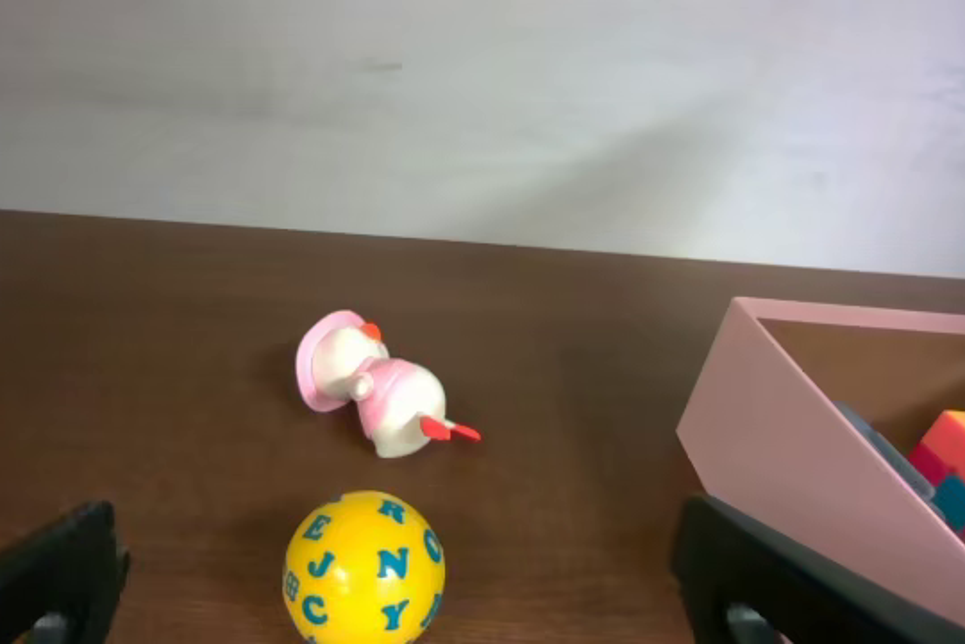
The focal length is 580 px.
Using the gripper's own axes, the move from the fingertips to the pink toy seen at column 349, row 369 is 3.3 cm left, 10.7 cm down and 23.2 cm forward.
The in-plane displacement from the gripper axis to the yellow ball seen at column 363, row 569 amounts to 1.5 cm left and 10.7 cm down.
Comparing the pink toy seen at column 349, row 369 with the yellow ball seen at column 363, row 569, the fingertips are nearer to the yellow ball.
